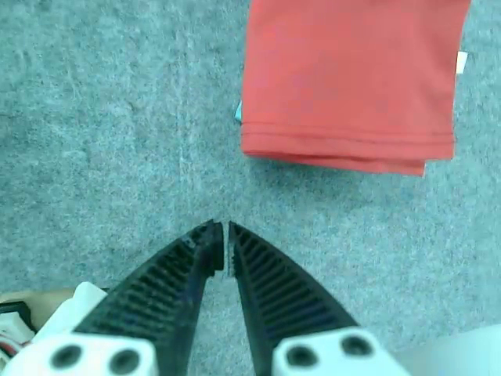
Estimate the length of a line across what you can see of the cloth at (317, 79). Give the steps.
True span ≈ 14.7 cm
Edge pixels: (243, 75), (454, 88)
Span in the image = √((454 − 243)² + (88 − 75)²) = 211 px
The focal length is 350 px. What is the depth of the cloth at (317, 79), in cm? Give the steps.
Distance from the camera = focal length × true span / span in the image = 350 × 14.7 / 211 = 24.4 cm
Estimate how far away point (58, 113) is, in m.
0.23
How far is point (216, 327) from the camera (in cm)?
27.1
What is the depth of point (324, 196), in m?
0.30
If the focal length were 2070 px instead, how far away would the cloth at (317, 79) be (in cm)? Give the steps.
Distance from the camera = focal length × true span / span in the image = 2070 × 14.7 / 211 = 144.2 cm
